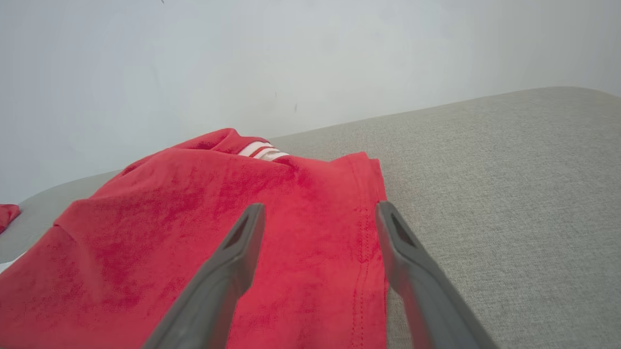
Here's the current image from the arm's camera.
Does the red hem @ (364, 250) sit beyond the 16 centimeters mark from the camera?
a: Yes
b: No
a
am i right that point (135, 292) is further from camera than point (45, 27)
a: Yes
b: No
b
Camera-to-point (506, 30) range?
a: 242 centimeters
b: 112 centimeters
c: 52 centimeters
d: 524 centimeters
c
